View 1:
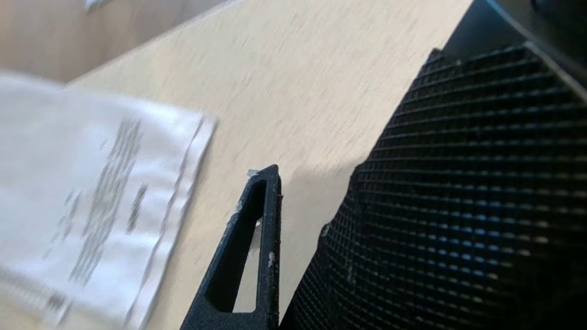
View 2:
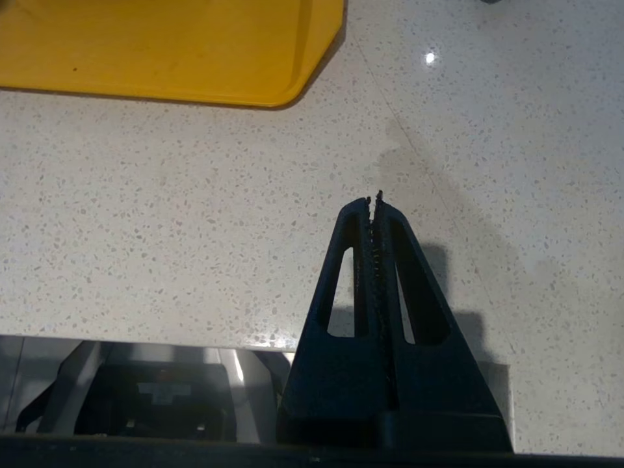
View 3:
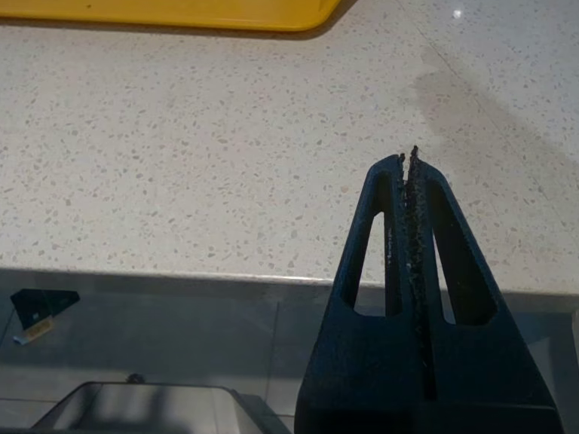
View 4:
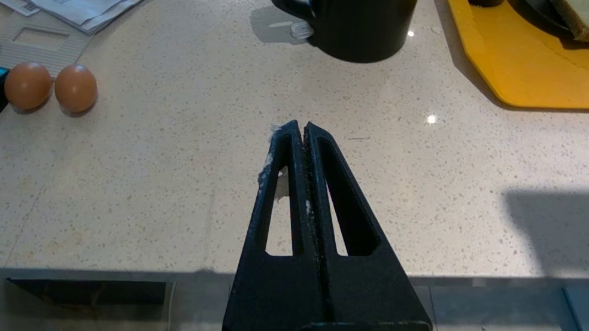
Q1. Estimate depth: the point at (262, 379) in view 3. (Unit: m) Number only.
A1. 1.033

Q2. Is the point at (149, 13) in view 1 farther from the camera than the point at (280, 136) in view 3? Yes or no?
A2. yes

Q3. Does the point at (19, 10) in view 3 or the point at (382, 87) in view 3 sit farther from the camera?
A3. point at (19, 10) in view 3

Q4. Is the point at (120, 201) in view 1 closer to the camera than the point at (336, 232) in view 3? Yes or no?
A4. no

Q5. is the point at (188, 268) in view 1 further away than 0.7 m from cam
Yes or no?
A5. no

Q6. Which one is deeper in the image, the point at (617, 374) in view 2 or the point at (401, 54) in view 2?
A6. point at (401, 54) in view 2

